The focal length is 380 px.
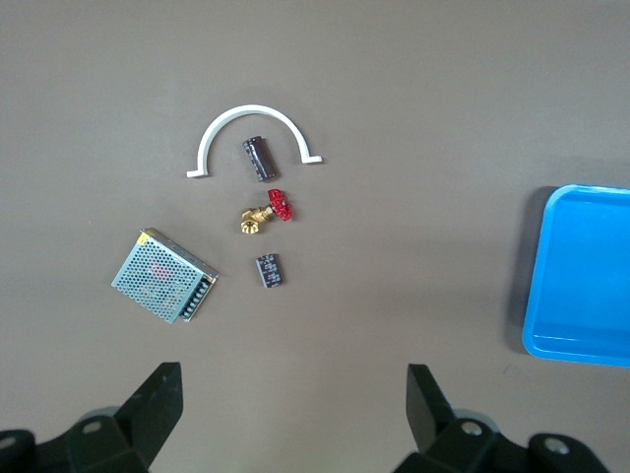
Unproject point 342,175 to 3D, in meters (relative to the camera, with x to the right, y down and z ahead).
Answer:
(0.036, -0.098, 0.578)

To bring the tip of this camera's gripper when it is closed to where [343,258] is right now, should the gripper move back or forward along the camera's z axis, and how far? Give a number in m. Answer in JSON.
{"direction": "forward", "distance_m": 0.431}

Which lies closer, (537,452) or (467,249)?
(537,452)

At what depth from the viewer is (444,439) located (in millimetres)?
101

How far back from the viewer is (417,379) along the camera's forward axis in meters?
0.135

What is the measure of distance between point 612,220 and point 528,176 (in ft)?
0.478

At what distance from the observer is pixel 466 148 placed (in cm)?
56.7

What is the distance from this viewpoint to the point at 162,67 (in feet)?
1.849

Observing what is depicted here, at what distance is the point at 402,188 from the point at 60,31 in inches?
22.02

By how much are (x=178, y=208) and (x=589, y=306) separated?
0.660m

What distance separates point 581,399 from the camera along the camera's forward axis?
24.24 inches

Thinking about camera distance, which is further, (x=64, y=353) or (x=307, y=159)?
(x=64, y=353)

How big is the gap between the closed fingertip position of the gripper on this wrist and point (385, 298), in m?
0.454

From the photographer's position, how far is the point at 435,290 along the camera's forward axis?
23.55 inches

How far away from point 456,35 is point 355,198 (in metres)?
0.274

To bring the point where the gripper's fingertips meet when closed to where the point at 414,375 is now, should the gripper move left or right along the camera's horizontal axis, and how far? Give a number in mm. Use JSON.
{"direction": "right", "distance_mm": 46}

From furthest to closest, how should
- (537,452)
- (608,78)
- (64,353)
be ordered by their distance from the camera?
(64,353) → (608,78) → (537,452)

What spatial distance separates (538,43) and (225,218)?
0.526 meters

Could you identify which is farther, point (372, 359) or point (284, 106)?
point (372, 359)

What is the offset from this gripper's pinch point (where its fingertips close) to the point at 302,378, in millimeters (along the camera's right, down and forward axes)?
(-15, 164, 460)

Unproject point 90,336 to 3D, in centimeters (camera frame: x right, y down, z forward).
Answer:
(-37.7, 15.8, 62.6)

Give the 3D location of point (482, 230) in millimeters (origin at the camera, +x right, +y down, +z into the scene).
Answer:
(253, -16, 583)

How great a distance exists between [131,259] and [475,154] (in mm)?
538

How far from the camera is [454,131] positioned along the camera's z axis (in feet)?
1.852

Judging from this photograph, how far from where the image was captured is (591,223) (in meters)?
0.574

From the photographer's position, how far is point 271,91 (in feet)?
1.851

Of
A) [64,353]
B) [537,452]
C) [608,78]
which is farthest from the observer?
[64,353]
